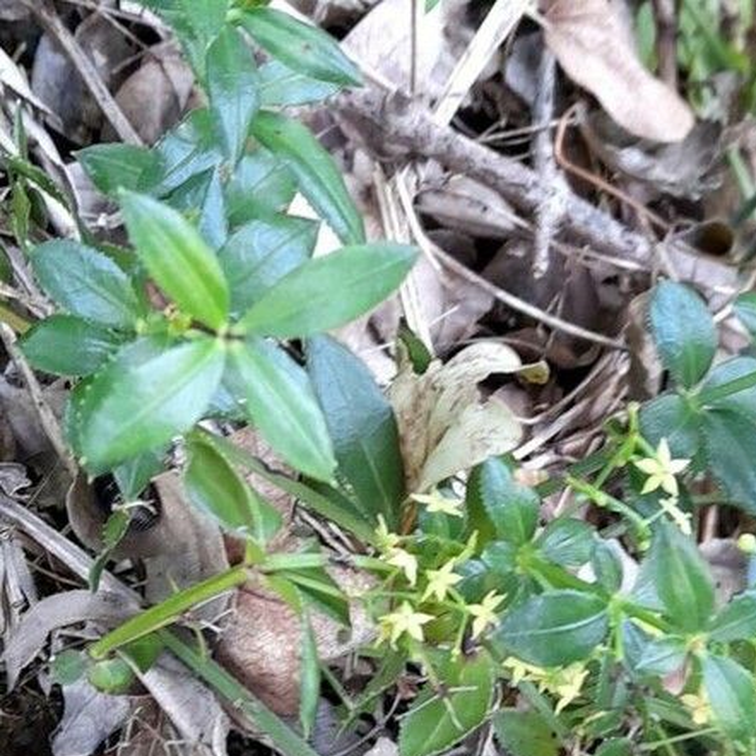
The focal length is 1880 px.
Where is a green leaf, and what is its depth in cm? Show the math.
Pixel: (358, 428)
Edge pixels: (324, 336), (394, 525)
Apparent size = sqrt((394 - 324)^2 + (525 - 336)^2) = 202 px
True size: about 3.3 cm
Distance = focal length * true size / apparent size = 1880 * 3.3 / 202 = 30.7 cm
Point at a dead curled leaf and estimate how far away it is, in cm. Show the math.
Pixel: (452, 414)
Edge pixels: (407, 486), (502, 344)
Apparent size = sqrt((502 - 407)^2 + (486 - 344)^2) = 171 px
True size: about 2.9 cm
Distance = focal length * true size / apparent size = 1880 * 2.9 / 171 = 31.9 cm
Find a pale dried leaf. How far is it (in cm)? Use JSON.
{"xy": [88, 720], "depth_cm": 35.1}
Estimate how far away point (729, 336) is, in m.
0.433
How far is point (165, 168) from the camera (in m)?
0.304
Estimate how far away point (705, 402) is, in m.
0.319
